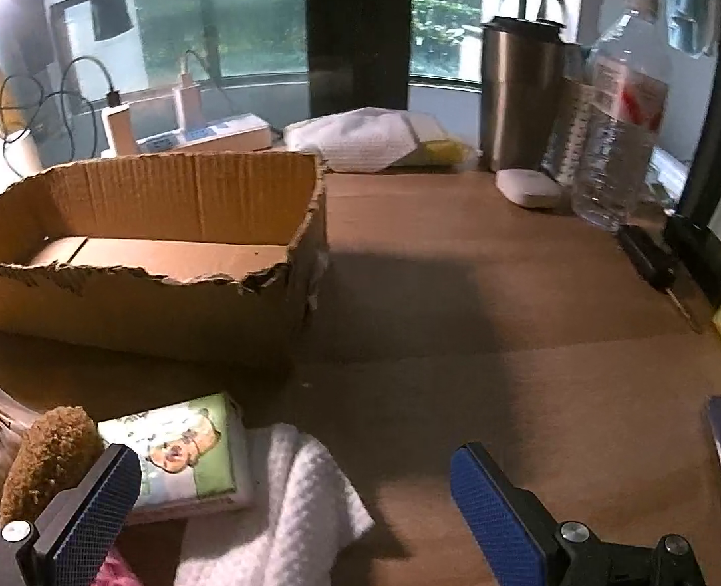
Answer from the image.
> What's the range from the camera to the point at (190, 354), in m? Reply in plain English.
Seen from the camera, the point at (190, 354) lies at a depth of 0.189 m.
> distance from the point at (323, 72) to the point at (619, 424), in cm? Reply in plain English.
A straight line from the point at (323, 72) to the point at (619, 424) would be 54.6 cm long.
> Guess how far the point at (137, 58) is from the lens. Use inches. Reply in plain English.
The estimated depth of the point at (137, 58) from the camera is 18.0 in.
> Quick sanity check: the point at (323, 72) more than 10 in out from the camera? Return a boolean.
true
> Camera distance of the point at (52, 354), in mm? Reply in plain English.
In camera coordinates, the point at (52, 354) has a depth of 194 mm.
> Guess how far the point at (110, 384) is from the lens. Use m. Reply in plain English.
In this image, the depth of the point at (110, 384) is roughly 0.185 m.
